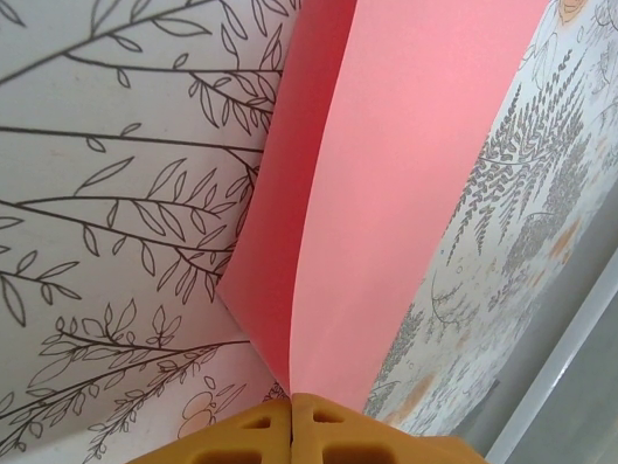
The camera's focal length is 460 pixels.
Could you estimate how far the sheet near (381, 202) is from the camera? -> Around 12.2 cm.
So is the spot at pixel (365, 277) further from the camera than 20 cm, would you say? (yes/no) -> no
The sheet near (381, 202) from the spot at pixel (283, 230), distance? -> Roughly 4.3 cm.
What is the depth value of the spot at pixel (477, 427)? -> Maybe 72.6 cm.
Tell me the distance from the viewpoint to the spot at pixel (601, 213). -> 61.0 cm or so.
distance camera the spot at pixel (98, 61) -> Its depth is about 5.6 cm.
